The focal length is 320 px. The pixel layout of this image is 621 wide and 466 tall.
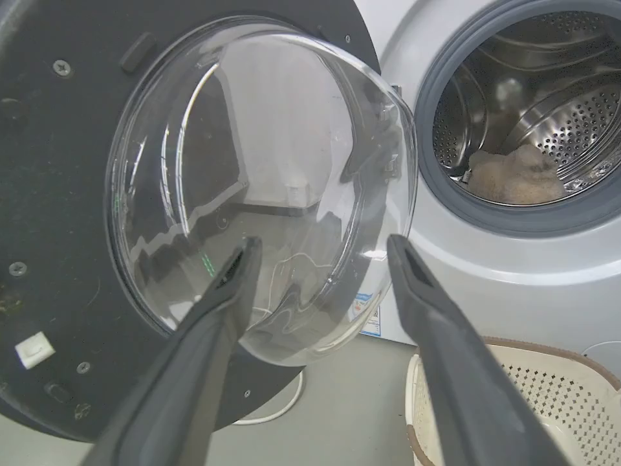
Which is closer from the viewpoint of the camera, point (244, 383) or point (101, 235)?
point (101, 235)

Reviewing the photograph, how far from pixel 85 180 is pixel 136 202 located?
3.0 cm

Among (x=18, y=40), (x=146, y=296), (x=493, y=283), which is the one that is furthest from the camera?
(x=493, y=283)

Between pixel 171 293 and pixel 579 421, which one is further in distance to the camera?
pixel 579 421

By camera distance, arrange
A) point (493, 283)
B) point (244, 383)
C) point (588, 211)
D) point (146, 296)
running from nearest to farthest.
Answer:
point (146, 296) < point (244, 383) < point (588, 211) < point (493, 283)

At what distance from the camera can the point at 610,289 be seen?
0.451 m

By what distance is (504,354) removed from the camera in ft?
1.711

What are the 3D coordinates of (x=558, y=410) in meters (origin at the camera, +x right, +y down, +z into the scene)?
(0.423, 0.303, 0.507)

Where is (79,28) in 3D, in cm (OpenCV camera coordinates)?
(-12.5, -11.0, 16.8)

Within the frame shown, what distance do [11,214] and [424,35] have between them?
0.472 meters

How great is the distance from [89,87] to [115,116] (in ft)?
0.063

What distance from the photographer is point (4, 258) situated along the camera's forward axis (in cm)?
16.7

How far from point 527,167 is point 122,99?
638 millimetres

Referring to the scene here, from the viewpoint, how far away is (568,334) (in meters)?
0.518

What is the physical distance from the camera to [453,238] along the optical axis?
0.539 m

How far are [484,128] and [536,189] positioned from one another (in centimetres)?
26.0

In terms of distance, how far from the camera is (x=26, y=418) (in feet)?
0.617

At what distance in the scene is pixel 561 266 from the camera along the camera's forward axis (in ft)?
1.582

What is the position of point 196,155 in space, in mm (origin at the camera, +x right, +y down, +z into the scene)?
(-76, -52, 216)

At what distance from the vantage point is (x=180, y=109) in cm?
20.6

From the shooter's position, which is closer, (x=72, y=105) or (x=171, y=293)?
(x=72, y=105)

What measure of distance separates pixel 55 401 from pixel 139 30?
0.766ft

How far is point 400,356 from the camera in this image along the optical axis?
27.50 inches
